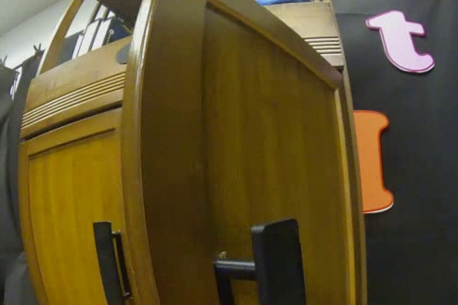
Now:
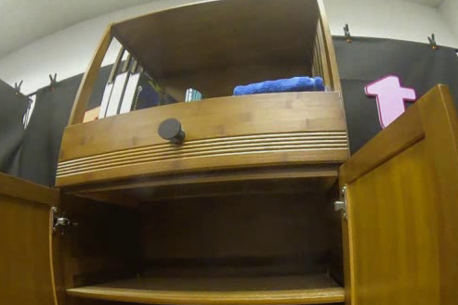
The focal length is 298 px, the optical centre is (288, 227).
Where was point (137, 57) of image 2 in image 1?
[114, 10]
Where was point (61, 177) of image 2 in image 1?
[26, 127]
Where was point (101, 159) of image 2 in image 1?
[64, 101]
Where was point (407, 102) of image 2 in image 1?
[414, 36]
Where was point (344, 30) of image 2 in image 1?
out of view
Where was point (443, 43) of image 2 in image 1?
out of view
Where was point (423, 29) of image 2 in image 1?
out of view
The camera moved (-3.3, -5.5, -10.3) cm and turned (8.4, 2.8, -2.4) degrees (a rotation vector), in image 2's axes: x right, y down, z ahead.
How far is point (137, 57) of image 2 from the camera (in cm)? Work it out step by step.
In image 1: (114, 10)
Lens distortion: too large to triangulate
Estimated depth ≈ 71.0 cm
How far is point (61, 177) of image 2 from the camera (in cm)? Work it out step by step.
In image 1: (26, 127)
Lens distortion: too large to triangulate
Estimated depth ≈ 45.8 cm
